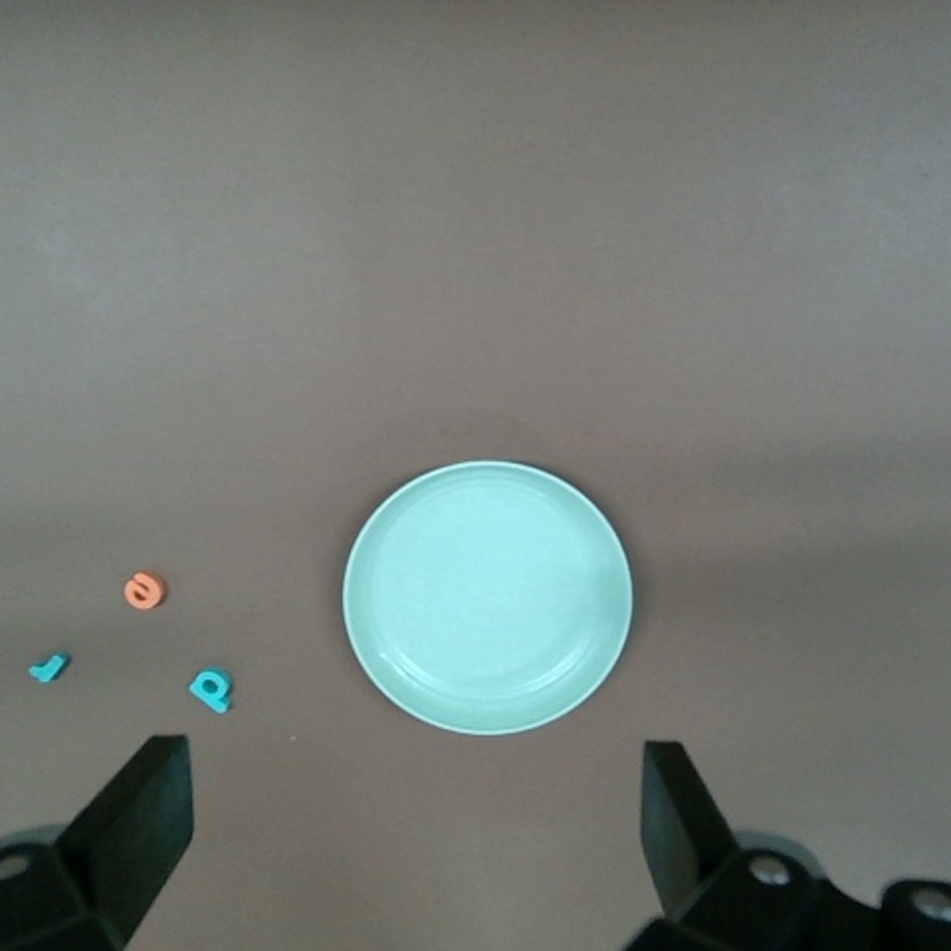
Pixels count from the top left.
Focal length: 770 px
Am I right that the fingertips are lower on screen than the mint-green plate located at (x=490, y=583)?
yes
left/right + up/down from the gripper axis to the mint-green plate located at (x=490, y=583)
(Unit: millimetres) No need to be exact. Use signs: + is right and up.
(26, -59)
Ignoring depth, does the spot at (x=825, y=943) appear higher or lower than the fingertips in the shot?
lower
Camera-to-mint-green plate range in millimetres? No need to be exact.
548
